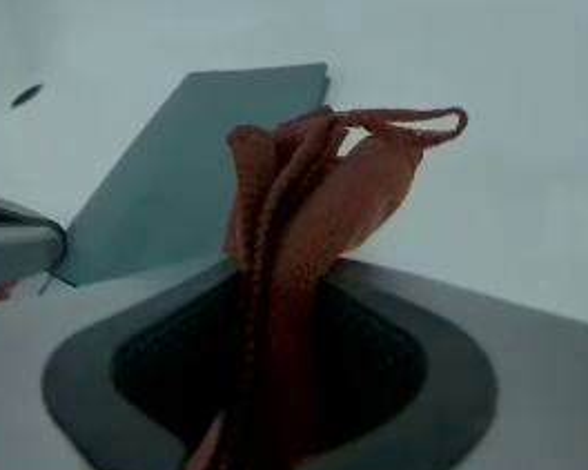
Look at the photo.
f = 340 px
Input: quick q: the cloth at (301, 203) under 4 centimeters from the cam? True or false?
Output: false
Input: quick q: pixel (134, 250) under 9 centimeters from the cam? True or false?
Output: false
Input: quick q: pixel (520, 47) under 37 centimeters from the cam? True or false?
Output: true
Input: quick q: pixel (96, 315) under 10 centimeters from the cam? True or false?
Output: true
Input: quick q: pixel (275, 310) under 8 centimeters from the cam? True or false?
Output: false
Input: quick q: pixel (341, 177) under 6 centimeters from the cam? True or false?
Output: false
